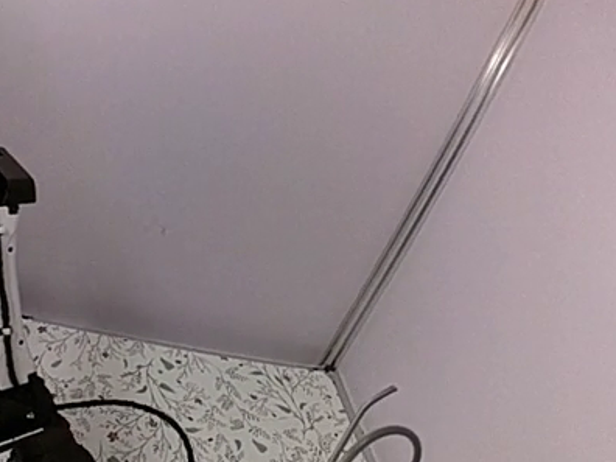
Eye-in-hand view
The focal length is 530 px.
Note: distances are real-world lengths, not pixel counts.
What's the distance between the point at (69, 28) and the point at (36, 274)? Around 0.442m.
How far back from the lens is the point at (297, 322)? Around 1.090m.
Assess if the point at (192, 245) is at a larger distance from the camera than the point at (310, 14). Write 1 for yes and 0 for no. 1
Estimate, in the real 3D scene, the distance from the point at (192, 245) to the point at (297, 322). Around 0.293m.
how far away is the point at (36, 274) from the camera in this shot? Around 0.878m.
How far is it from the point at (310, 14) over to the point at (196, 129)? Around 0.258m.
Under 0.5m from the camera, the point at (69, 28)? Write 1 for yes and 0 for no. 0
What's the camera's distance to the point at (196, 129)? Around 0.837m.
